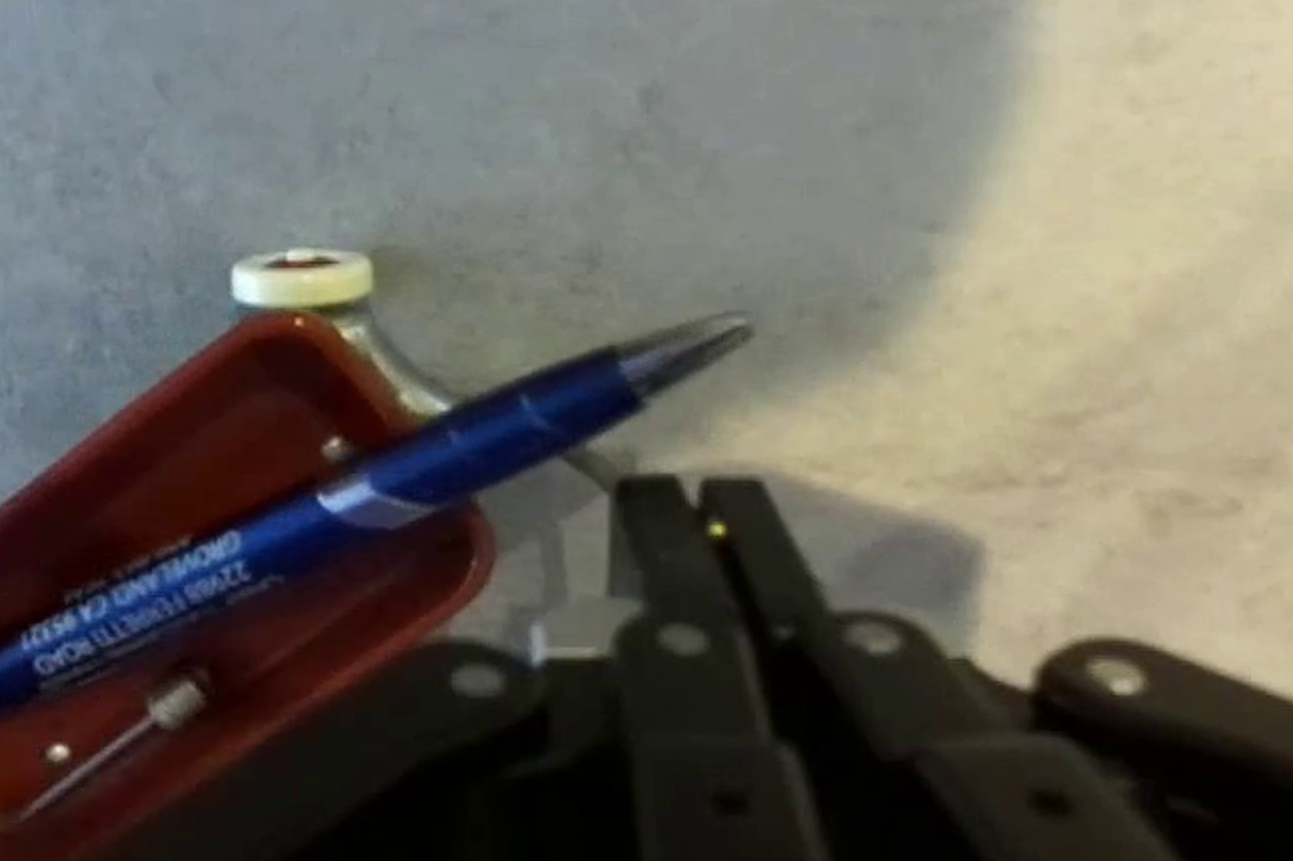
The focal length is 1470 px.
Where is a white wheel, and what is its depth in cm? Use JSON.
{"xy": [290, 276], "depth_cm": 21.7}
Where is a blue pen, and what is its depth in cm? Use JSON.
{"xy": [548, 412], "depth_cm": 19.3}
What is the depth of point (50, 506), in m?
0.22
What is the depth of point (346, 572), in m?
0.23
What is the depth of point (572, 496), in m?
0.23
